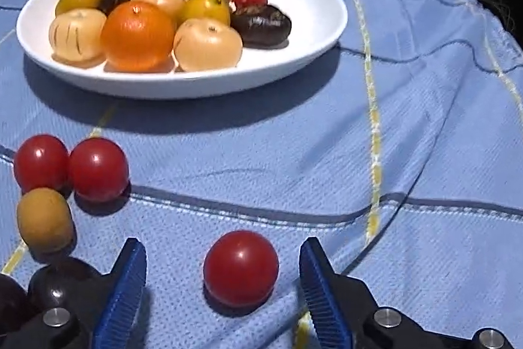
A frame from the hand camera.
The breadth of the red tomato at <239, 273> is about 2.7 cm.
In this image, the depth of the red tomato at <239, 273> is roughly 12.6 cm.
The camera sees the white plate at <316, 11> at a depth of 28.6 cm.
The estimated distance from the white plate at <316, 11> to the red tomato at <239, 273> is 23.9 cm.
